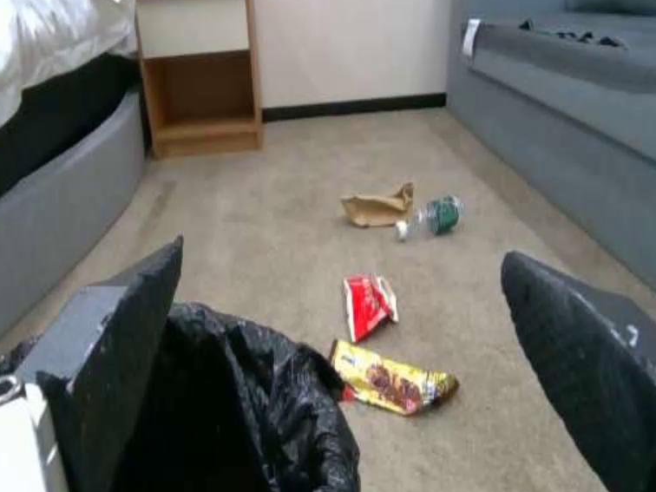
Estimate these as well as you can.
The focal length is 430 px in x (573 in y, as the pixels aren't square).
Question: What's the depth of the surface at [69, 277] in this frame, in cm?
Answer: around 94.3 centimetres

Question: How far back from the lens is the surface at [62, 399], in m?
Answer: around 0.079 metres

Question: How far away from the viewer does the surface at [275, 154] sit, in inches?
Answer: around 61.2 inches

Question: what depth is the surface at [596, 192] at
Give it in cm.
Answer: around 97.5 centimetres

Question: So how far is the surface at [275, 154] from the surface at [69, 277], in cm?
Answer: around 79.3 centimetres

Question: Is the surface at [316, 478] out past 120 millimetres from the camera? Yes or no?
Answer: yes

